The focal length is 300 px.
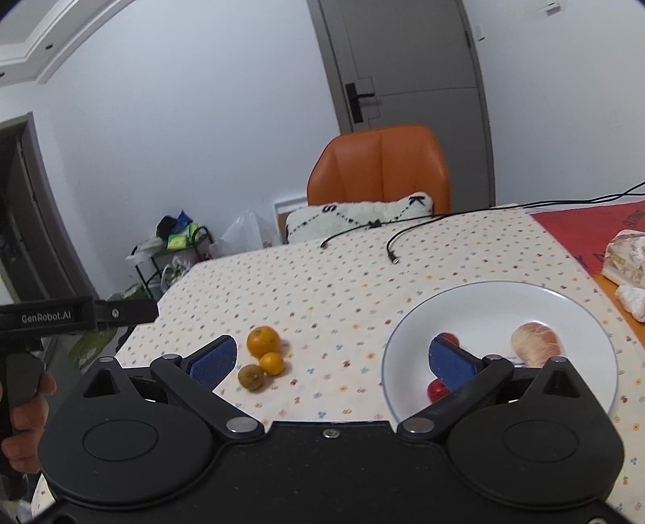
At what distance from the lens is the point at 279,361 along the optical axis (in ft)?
0.971

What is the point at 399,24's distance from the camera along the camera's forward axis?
124.4 centimetres

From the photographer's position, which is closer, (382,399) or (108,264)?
(382,399)

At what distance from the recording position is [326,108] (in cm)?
154.1

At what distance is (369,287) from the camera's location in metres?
0.406

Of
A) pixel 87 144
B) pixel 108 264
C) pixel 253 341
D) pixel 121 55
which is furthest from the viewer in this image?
pixel 108 264

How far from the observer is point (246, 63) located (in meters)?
1.418

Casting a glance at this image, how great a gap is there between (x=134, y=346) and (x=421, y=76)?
1755mm

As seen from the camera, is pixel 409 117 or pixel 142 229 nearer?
pixel 409 117

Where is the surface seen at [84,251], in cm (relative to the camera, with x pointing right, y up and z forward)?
(-225.4, 13.1, 205.6)

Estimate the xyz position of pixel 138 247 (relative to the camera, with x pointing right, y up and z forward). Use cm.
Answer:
(-139.7, 13.3, 185.3)

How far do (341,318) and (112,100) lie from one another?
2328mm

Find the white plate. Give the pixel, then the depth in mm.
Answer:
(503, 298), 274 mm

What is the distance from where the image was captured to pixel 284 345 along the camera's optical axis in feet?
1.110

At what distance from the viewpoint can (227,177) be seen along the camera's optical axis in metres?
1.777

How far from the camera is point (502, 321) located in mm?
267

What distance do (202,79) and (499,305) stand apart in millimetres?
1936

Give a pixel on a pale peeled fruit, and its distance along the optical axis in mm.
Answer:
[535,348], 214 mm

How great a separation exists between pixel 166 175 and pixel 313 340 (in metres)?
1.951
